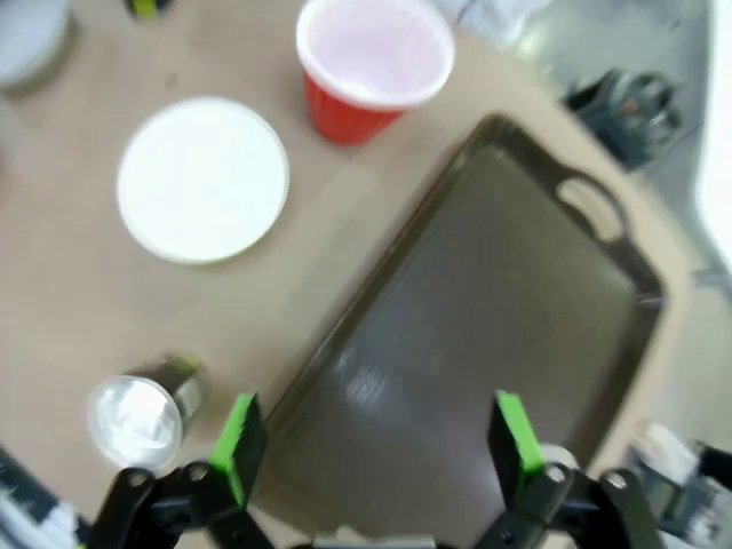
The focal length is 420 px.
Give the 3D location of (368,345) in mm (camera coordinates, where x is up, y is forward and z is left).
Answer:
(-48, 318, 2)

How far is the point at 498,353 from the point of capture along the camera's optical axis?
1.124 feet

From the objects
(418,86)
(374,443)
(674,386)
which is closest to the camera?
(418,86)

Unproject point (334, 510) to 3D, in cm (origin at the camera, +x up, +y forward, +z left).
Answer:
(-18.6, 30.5, 3.0)

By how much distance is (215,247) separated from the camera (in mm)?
251

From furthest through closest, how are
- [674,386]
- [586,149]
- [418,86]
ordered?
[674,386] → [586,149] → [418,86]

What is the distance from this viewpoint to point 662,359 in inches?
15.45

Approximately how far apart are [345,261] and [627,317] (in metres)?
0.304

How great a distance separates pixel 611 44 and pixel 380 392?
2557mm

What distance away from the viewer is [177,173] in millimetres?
248

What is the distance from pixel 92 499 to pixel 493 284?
0.393 metres

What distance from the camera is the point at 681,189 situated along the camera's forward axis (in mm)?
1581

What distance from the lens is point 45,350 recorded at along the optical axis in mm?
258

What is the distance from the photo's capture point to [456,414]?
332 millimetres

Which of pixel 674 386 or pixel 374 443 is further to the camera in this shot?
pixel 674 386

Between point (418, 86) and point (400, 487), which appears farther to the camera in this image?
point (400, 487)

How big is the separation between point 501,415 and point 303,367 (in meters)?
0.179

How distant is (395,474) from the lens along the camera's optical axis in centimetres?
31.8

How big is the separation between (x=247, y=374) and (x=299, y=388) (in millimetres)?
43

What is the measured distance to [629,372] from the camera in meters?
0.367

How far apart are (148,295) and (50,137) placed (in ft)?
0.571

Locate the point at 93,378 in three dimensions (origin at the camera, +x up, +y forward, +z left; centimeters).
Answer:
(-7.3, 26.8, 21.7)
